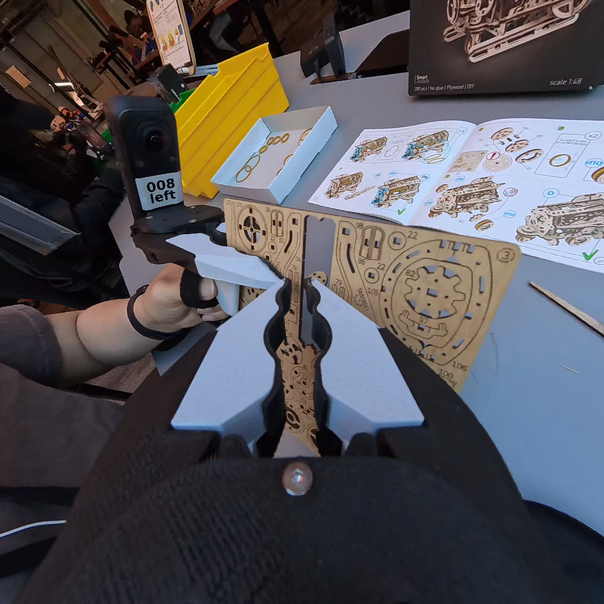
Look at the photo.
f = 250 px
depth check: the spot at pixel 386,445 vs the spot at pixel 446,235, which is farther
the spot at pixel 446,235

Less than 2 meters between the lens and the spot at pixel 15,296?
yes

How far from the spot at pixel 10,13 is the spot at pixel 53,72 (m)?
0.799 meters

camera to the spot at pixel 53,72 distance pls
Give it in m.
4.480 meters

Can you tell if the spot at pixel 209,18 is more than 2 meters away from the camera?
yes

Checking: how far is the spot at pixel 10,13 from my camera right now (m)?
4.097 meters

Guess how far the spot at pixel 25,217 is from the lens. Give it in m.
0.547 meters

